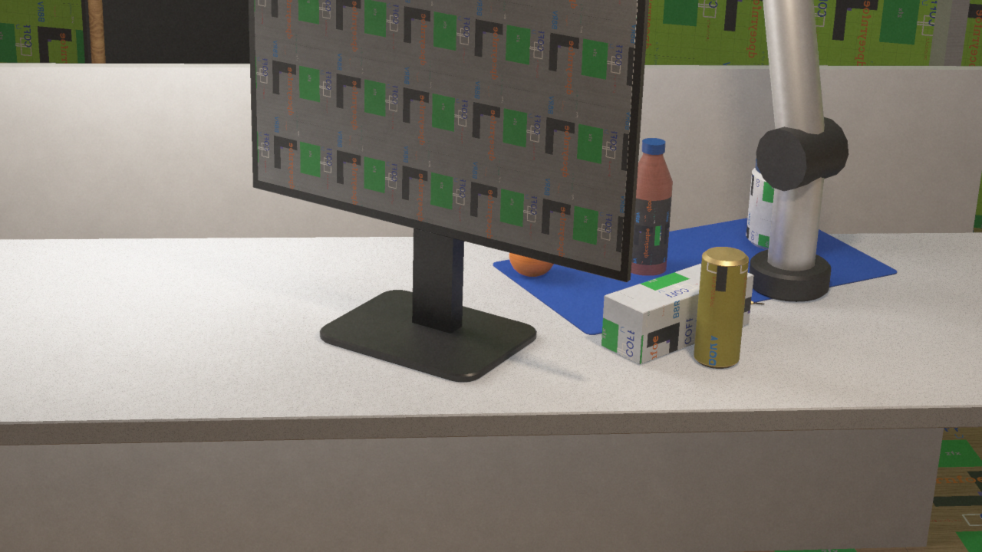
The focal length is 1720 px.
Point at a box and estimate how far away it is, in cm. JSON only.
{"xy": [657, 315], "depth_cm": 198.3}
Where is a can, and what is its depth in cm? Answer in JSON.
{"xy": [720, 307], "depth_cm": 195.6}
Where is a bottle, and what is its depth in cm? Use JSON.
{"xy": [652, 210], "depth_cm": 220.4}
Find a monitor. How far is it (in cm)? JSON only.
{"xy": [454, 147], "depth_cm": 193.3}
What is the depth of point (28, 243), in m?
2.283
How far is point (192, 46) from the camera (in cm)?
348.4
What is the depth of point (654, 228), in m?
2.214
